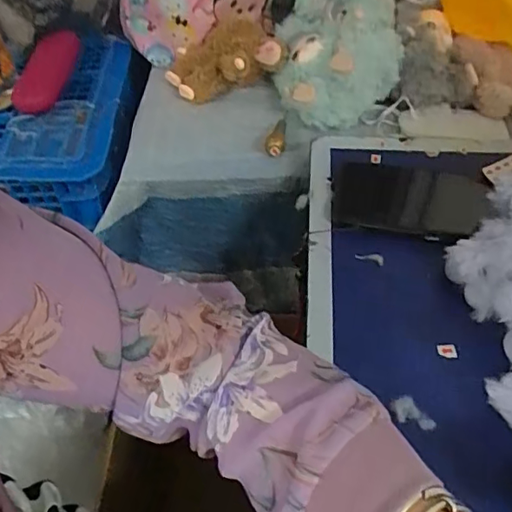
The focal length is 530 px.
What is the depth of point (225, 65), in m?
0.585
